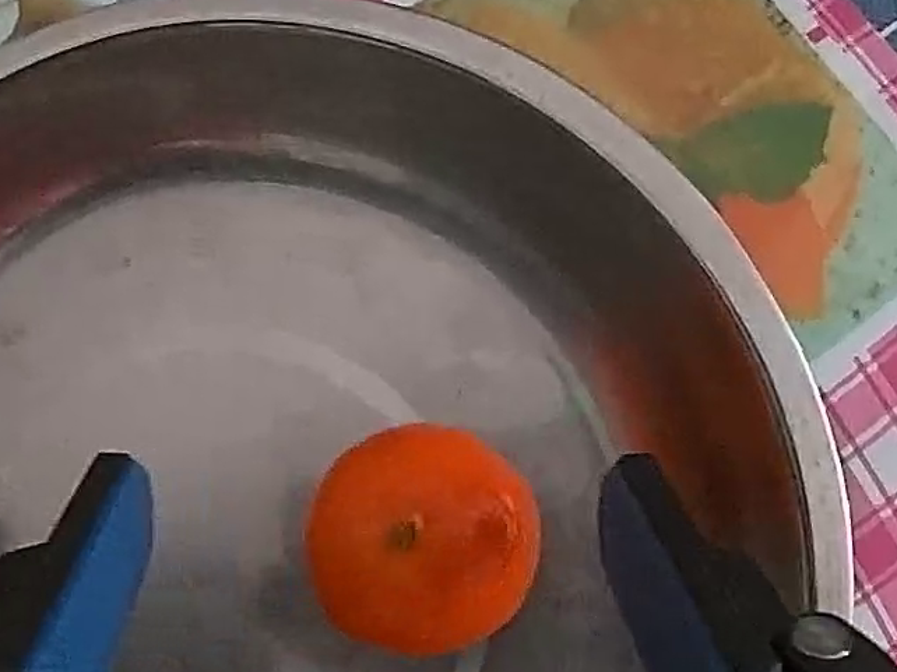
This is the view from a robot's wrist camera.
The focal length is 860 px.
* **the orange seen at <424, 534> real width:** 3.8 cm.
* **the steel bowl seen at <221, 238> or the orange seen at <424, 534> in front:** The orange.
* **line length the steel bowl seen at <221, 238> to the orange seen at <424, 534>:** 8.2 cm.
